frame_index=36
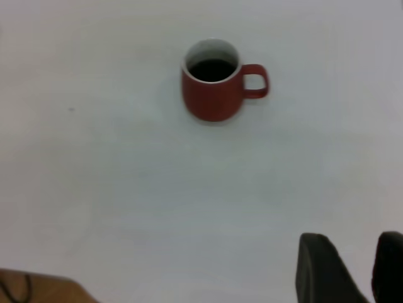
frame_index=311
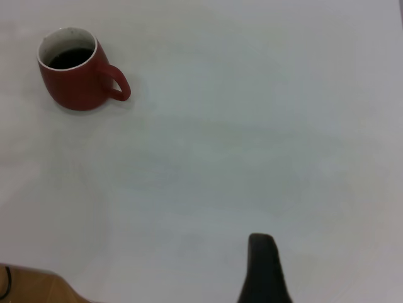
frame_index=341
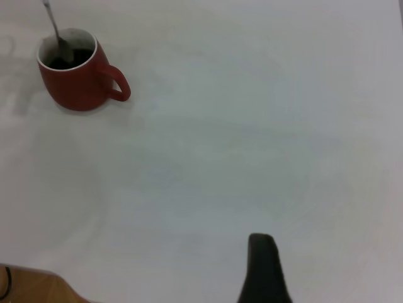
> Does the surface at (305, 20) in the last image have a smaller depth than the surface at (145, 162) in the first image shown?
no
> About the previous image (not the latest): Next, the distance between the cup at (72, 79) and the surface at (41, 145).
roughly 106 millimetres
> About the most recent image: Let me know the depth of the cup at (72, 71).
roughly 493 millimetres
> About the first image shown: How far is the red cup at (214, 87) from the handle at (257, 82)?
roughly 133 millimetres
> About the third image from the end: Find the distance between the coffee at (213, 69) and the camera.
roughly 547 millimetres
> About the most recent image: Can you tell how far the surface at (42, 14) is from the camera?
roughly 665 millimetres
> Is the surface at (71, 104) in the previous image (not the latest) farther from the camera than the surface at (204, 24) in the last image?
no
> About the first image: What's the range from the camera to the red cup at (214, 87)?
roughly 485 millimetres
